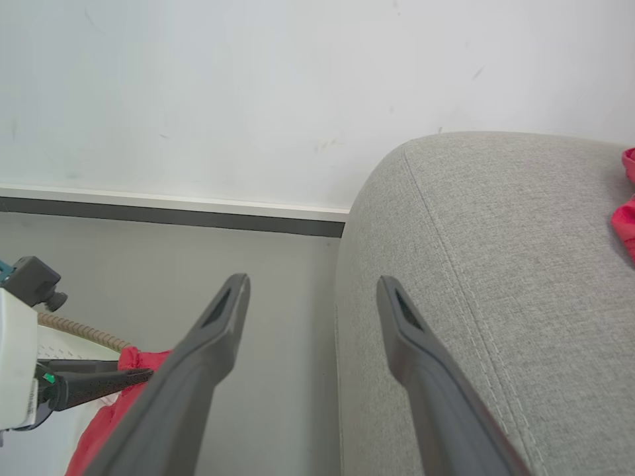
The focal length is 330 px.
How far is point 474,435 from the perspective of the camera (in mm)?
56

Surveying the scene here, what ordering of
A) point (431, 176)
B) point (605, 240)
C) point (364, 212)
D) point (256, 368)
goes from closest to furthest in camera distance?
point (605, 240) → point (431, 176) → point (364, 212) → point (256, 368)

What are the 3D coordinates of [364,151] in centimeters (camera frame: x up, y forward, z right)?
(15.6, 59.4, 8.3)

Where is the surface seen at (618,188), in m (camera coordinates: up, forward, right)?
(0.035, 0.220, 0.210)

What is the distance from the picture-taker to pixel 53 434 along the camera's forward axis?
316 mm

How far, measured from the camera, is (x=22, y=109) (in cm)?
54.1

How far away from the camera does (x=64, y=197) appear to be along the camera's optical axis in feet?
2.09

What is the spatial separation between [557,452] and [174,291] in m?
0.55

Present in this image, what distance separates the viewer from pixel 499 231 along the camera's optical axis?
0.20 meters

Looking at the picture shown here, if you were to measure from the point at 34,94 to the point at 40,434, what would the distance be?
20.71 inches

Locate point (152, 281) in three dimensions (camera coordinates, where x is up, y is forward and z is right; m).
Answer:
(-0.076, 0.561, -0.293)

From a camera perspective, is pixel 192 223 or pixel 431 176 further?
pixel 192 223

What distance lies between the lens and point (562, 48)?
1.594ft

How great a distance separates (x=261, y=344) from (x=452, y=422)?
1.525 feet

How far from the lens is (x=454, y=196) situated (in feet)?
0.78

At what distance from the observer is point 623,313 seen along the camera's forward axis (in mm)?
144

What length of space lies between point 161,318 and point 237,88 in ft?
1.27

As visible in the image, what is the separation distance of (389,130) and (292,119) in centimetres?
16.8

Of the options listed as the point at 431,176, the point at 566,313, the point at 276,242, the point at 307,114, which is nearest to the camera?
the point at 566,313

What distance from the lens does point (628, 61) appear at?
0.49m

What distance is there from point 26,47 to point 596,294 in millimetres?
744

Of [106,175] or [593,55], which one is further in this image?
[106,175]

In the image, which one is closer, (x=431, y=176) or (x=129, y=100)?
(x=431, y=176)
